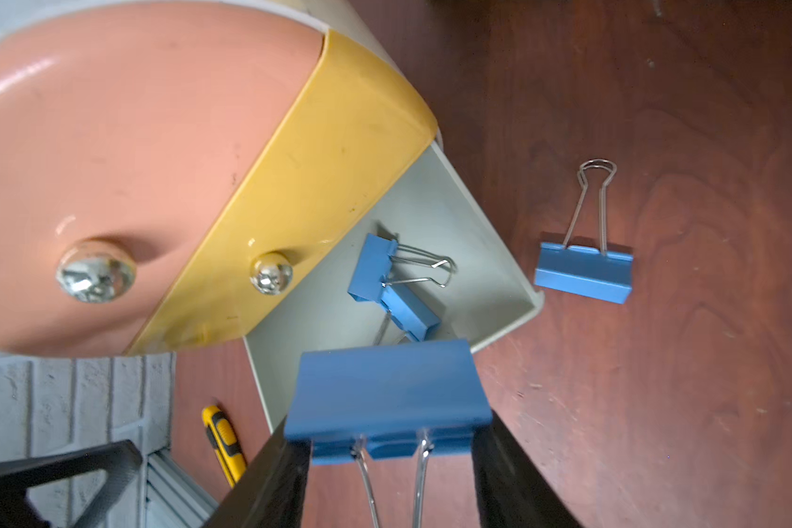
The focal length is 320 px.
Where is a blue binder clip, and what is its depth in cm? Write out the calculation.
Location: (577, 270)
Edge pixels: (580, 294), (609, 161)
Span in pixels = sqrt((609 - 580)**2 + (294 - 161)**2) = 136 px
Actual span ~ 8.3 cm
Distance = focal length * actual span / span in pixels = 320 * 8.3 / 136 = 19.5 cm
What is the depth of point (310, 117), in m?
0.118
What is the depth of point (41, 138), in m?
0.082
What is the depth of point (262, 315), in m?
0.231
